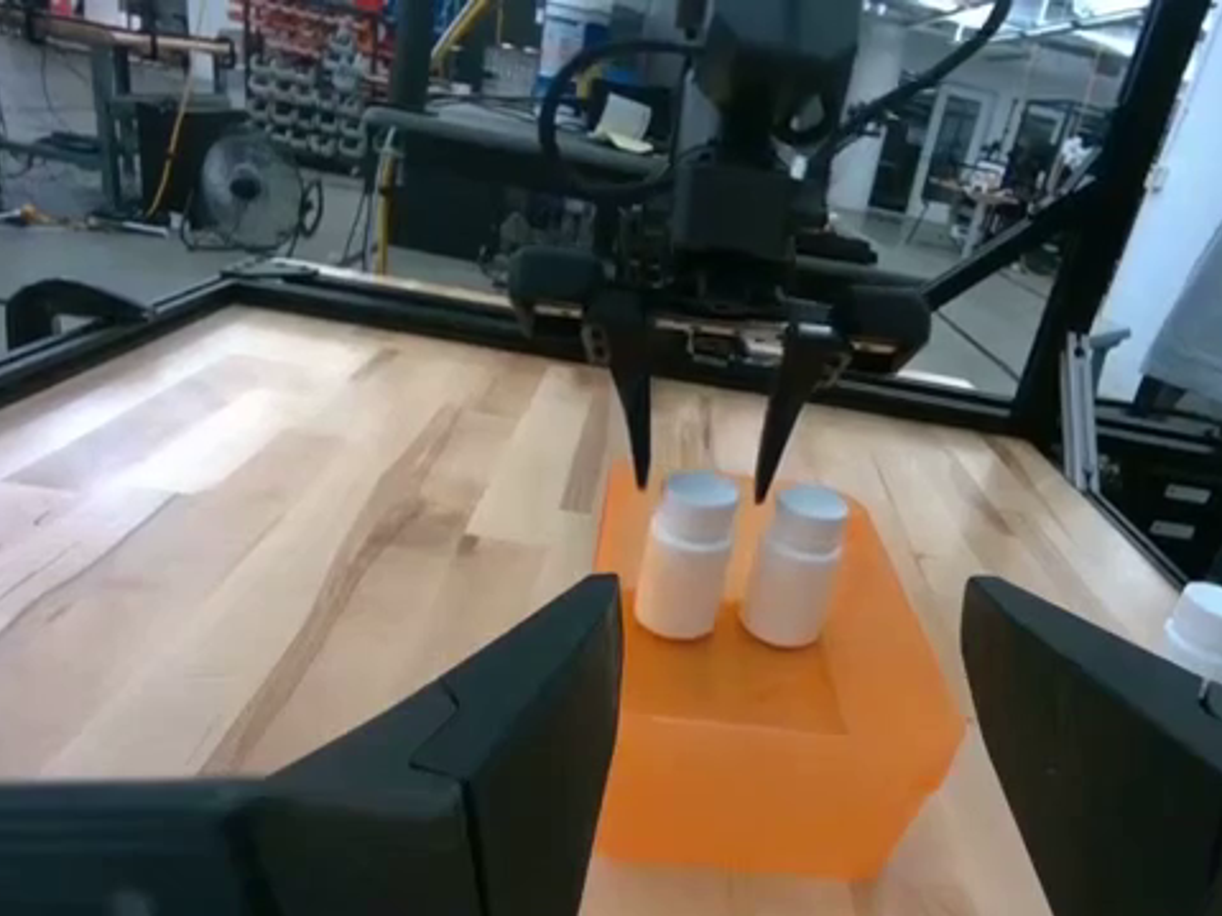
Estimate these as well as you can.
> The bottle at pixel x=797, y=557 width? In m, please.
0.039 m
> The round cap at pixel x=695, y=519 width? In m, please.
0.033 m
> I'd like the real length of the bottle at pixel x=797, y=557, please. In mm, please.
79 mm
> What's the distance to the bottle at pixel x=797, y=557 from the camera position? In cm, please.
39.0 cm
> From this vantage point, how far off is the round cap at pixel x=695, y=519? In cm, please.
36.9 cm
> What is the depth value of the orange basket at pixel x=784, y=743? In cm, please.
24.3 cm
